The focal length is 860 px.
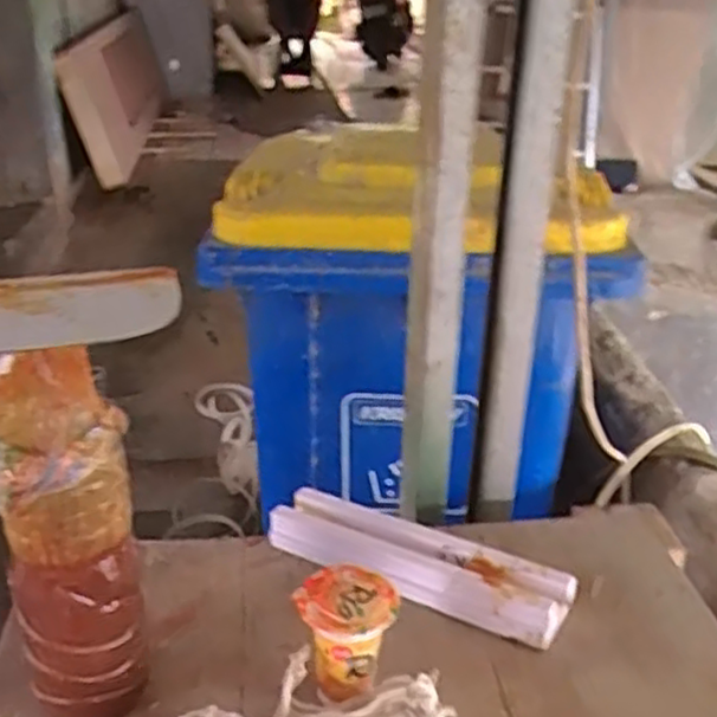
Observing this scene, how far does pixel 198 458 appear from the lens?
256.3cm

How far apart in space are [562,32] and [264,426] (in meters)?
0.783

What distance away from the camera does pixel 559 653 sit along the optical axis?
689 mm

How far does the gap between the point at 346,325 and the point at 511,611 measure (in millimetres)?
585

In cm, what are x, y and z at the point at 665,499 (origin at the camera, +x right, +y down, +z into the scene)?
(47.7, 22.0, 133.7)

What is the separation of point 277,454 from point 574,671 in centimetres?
75.0

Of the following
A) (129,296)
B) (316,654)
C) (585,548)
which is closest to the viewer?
(129,296)

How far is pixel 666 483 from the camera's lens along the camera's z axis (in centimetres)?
135.6

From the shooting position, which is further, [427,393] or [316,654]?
[427,393]

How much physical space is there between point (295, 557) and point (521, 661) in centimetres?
23.5

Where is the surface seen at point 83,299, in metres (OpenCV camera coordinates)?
(-0.162, -0.034, 0.506)

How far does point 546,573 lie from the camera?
73.1cm

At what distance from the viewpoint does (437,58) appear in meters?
0.756

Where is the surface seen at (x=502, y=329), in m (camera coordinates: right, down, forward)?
(0.138, -0.027, 0.834)

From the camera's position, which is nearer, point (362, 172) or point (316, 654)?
point (316, 654)

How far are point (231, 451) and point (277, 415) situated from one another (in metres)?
1.188

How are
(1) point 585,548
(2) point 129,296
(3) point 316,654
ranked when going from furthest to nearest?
(1) point 585,548, (3) point 316,654, (2) point 129,296

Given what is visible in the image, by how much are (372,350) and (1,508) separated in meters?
0.742

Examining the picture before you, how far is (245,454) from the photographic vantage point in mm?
2448

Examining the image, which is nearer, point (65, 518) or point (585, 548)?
point (65, 518)

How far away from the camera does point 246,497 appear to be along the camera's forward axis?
231.4 centimetres

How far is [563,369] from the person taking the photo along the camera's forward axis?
127.2cm

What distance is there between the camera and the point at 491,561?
750mm
